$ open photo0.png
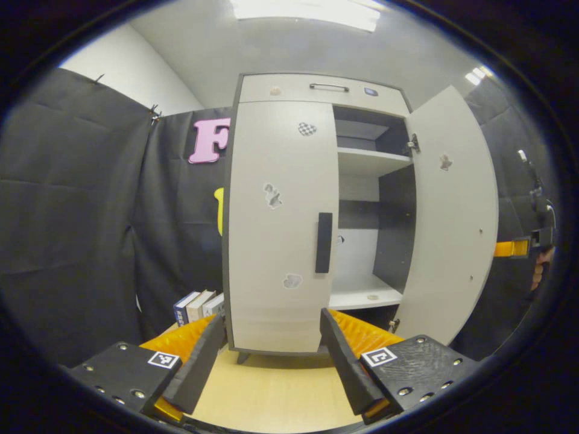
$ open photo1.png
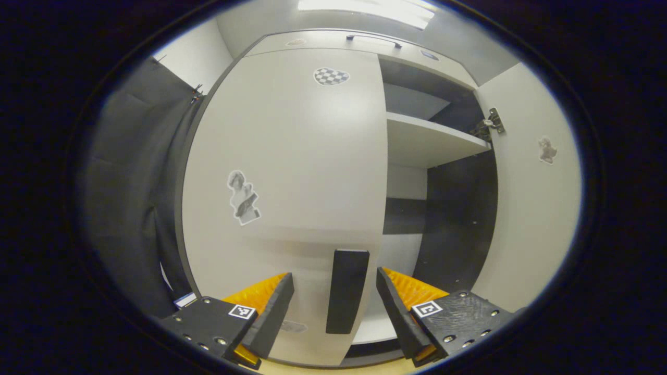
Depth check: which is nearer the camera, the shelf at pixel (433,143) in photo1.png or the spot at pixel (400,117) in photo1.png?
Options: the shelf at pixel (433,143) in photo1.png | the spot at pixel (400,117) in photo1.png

the spot at pixel (400,117) in photo1.png

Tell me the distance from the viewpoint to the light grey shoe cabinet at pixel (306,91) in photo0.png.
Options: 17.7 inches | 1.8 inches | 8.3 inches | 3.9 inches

17.7 inches

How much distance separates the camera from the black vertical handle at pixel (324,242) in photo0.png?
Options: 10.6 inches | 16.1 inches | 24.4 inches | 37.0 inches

16.1 inches

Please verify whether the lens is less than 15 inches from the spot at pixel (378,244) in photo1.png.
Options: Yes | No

Yes

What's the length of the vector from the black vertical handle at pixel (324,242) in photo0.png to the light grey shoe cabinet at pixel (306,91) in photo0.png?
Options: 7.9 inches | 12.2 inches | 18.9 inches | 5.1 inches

18.9 inches

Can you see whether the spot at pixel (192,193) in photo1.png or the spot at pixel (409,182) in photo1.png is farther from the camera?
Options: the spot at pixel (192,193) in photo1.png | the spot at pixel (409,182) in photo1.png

the spot at pixel (409,182) in photo1.png

